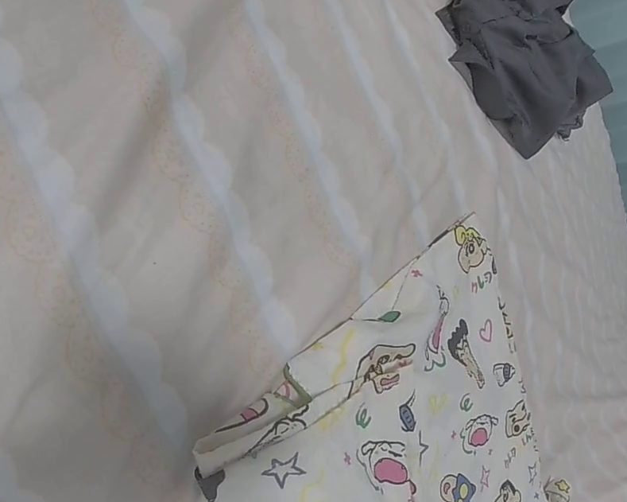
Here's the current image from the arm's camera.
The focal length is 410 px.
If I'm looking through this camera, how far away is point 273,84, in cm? Close to 24.2cm.
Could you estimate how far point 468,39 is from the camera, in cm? 40.8cm.
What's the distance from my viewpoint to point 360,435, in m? That's 0.236m.
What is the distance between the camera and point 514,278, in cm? It's about 42.5cm away.
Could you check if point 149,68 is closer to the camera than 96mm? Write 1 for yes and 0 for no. 0
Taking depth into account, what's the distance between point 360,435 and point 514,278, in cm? It comes to 28.1cm.
